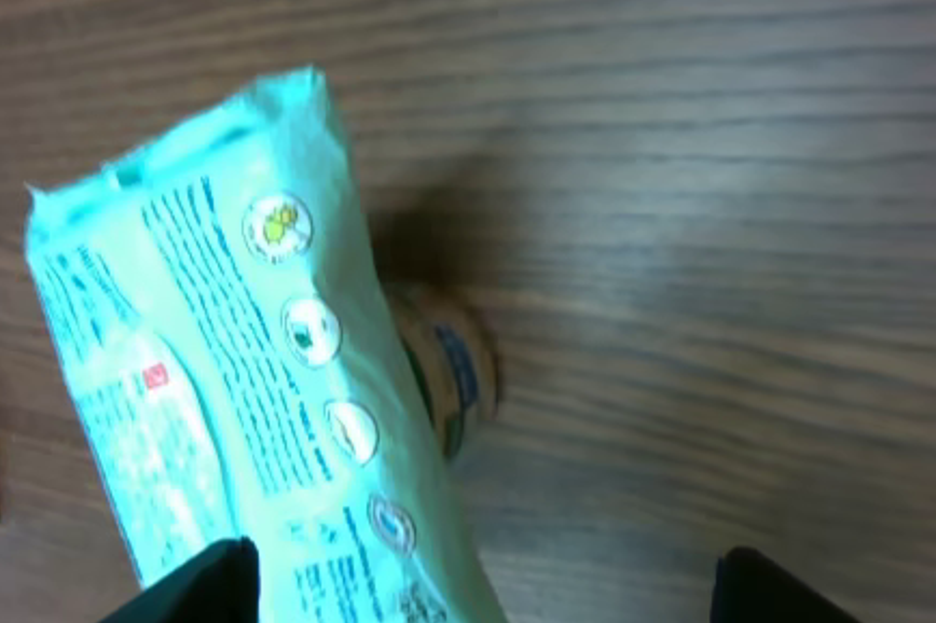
**Question:** How much farther forward along the tool axis is the snack bag seen at x=236, y=371 than the fingertips, in cm? A rough figure will do.
**Answer:** Approx. 4 cm.

**Question:** The snack bag seen at x=236, y=371, relative to the gripper: left side or right side?
**Answer:** Left.

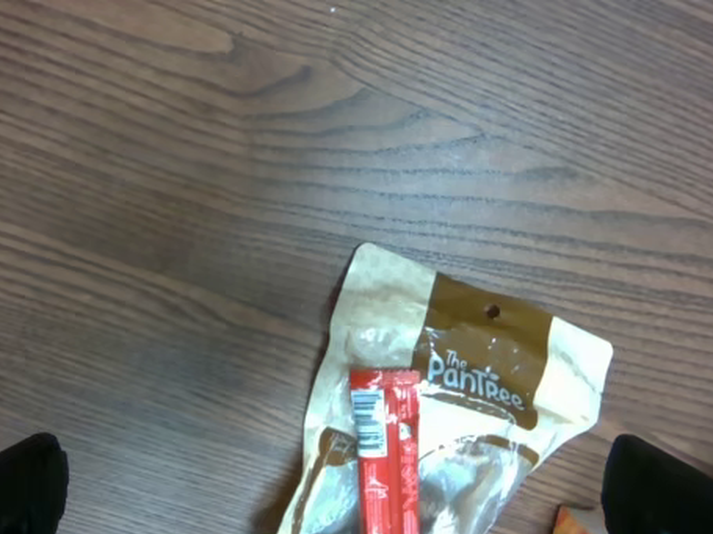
**Question:** How much farther forward along the tool axis is the red stick pack seen at x=383, y=389 than the fingertips, in cm? A rough figure will do.
**Answer:** Approx. 13 cm.

**Question:** The red stick pack seen at x=383, y=389, relative to the gripper: left side or right side?
**Answer:** Right.

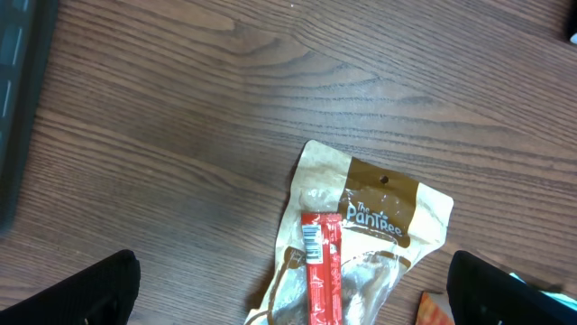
**Question:** How much farther forward along the tool axis is the snack bag seen at x=393, y=210 than the fingertips, in cm? A rough figure will do.
**Answer:** Approx. 14 cm.

**Question:** The red stick pack seen at x=321, y=224, relative to the gripper: left side or right side?
**Answer:** Right.

